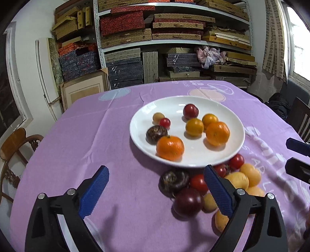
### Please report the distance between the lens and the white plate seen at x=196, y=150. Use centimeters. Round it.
22

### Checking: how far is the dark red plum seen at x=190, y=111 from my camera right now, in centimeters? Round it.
28

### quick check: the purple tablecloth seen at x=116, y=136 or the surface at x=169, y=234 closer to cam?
surface at x=169, y=234

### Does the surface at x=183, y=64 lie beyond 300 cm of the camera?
no

